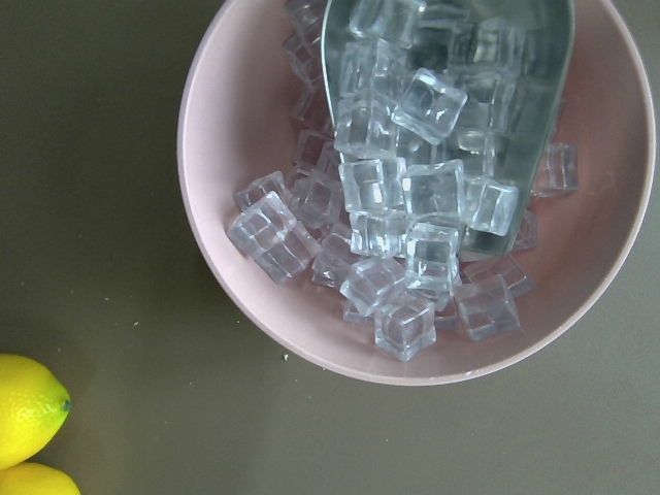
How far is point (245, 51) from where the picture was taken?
227 mm

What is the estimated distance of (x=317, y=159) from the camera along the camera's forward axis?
0.894 ft

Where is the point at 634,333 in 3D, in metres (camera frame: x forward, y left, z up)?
(0.306, -0.195, -0.056)

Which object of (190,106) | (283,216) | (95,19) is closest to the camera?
(190,106)

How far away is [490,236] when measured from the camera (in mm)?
222

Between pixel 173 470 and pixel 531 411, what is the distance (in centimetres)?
24.0

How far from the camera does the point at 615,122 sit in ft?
0.71

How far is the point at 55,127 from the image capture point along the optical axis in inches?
12.00

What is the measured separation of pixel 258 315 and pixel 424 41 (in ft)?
0.47

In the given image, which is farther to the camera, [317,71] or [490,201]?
[317,71]

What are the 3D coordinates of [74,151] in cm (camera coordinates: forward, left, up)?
(30.6, 16.5, 6.1)

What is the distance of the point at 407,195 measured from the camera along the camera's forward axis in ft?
0.70

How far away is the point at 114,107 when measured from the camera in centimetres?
30.3

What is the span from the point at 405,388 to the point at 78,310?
22.0cm

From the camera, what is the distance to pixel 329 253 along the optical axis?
24.8cm

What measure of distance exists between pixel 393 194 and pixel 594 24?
11.3 cm

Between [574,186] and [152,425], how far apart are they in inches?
11.64

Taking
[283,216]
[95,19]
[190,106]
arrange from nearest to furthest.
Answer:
[190,106] → [283,216] → [95,19]

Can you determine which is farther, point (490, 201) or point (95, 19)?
point (95, 19)

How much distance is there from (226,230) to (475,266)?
12.6 cm

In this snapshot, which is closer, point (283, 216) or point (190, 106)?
point (190, 106)

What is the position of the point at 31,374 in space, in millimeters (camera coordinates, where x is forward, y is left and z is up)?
(285, 180, -77)

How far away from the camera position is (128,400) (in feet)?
1.04
